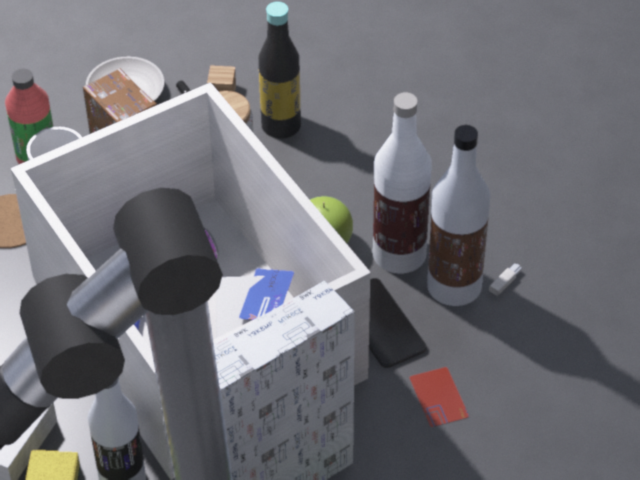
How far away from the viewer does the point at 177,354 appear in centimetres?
170.0

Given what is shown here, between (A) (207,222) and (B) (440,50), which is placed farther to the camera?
(B) (440,50)

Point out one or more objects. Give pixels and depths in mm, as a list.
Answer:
- box (290, 390): 2068 mm

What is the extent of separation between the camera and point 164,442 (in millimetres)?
2210

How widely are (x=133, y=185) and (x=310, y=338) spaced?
1.758ft

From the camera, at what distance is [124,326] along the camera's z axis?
1634 millimetres

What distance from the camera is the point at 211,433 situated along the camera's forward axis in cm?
181.4

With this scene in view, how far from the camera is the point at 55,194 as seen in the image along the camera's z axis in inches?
93.84

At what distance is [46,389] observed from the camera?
1.635 m

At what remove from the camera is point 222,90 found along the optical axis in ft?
8.848

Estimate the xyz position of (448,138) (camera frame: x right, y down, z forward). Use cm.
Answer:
(19.2, -15.2, 265.9)

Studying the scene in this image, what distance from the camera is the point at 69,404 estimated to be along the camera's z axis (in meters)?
2.344

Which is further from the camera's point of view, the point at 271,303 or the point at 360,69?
the point at 360,69

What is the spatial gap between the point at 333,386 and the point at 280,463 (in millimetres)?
123

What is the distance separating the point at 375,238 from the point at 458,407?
0.915 ft

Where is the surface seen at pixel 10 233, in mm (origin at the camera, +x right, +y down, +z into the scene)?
(-442, -9, 2536)

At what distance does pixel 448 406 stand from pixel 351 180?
1.396 ft

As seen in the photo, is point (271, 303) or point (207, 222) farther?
point (207, 222)
